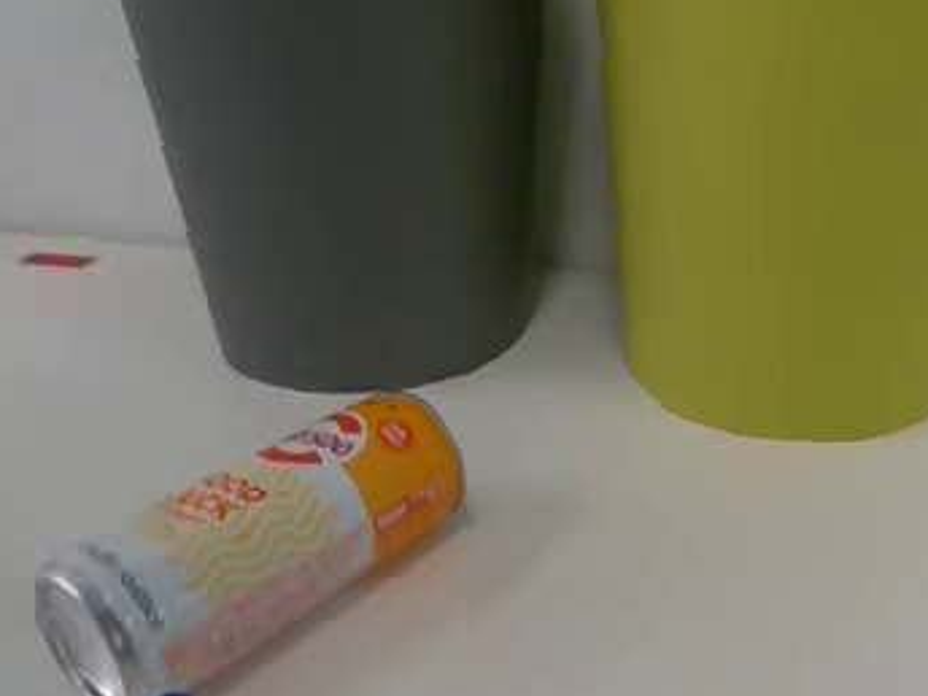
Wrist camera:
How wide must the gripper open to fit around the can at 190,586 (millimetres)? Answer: Looks like 53 millimetres.
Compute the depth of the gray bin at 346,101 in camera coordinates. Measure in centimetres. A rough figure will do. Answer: It's roughly 42 centimetres from the lens.
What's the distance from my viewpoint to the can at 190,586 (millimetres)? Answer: Depth: 295 millimetres.
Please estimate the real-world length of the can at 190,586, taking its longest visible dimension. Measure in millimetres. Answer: Estimated 140 millimetres.
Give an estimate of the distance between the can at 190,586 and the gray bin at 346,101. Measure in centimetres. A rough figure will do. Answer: roughly 22 centimetres
